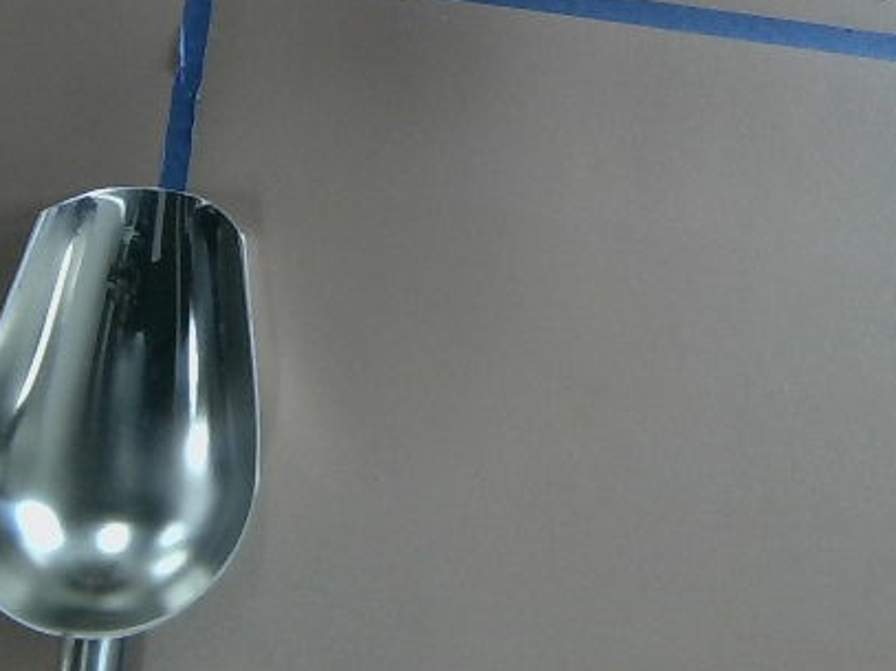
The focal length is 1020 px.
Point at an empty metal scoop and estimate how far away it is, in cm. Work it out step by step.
Pixel: (113, 423)
Endpoints: (50, 634), (195, 198)
Size in pixels = sqrt((195 - 50)**2 + (634 - 198)**2) = 459 px
Real size ~ 15.0 cm
Distance = focal length * real size / size in pixels = 1020 * 15.0 / 459 = 33.3 cm
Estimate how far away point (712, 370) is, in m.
0.385
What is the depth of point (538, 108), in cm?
38.3
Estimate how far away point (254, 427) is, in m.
0.352
